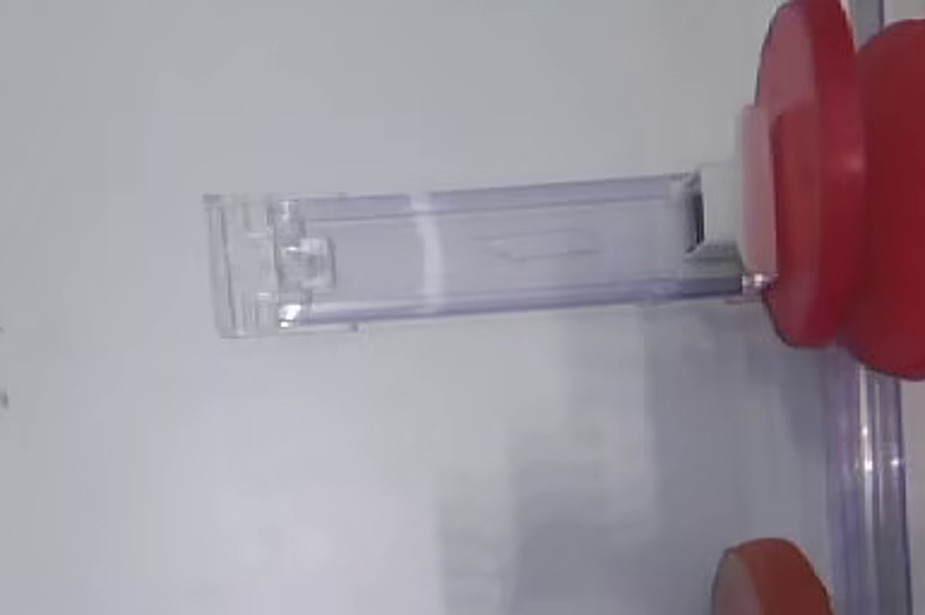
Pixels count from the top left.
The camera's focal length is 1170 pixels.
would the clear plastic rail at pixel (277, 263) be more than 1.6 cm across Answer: yes
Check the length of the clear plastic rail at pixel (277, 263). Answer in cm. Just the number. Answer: 13.7
